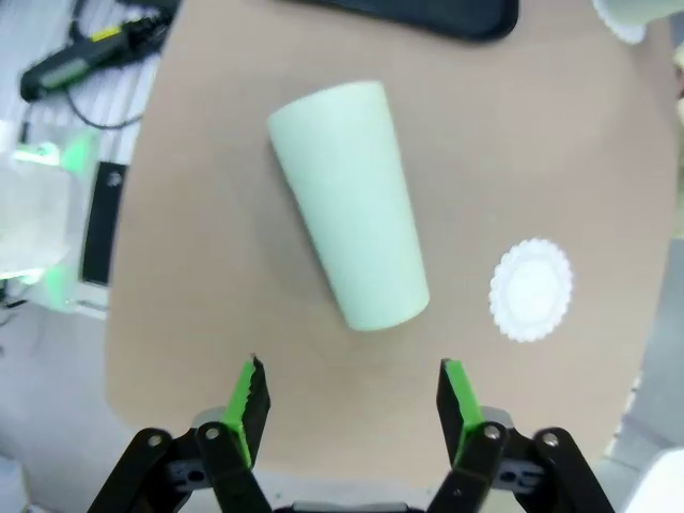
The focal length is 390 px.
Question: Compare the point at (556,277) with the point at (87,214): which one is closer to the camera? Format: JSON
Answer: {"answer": "point at (556,277)"}

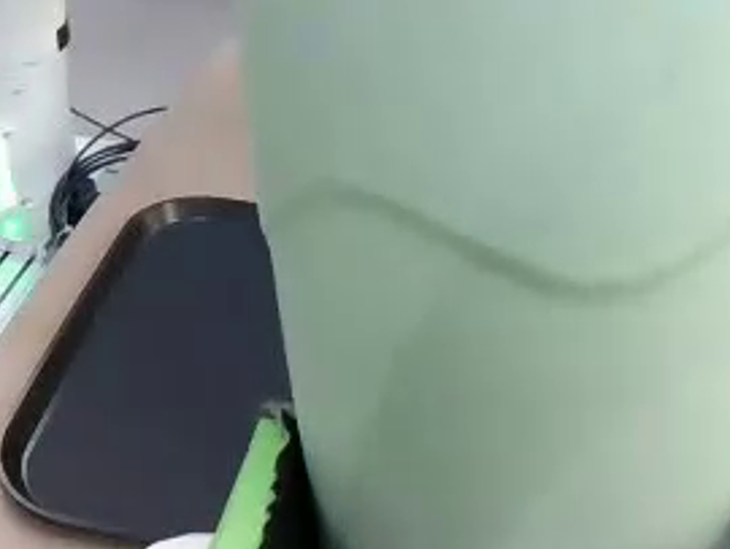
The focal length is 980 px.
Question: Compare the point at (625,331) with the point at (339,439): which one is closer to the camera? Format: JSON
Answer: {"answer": "point at (625,331)"}

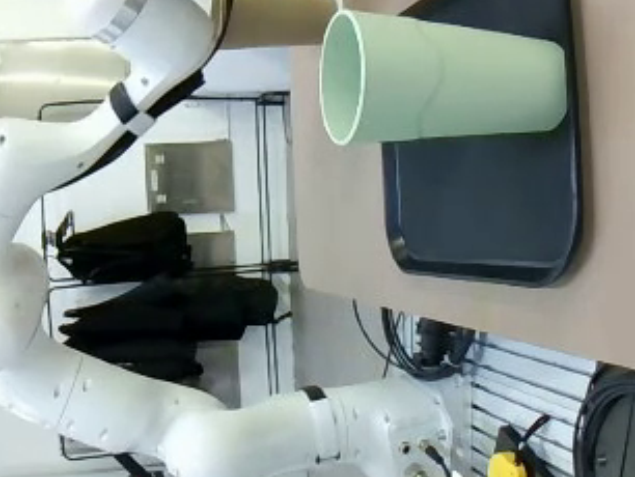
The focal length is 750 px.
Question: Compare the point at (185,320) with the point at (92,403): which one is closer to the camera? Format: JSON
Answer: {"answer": "point at (92,403)"}

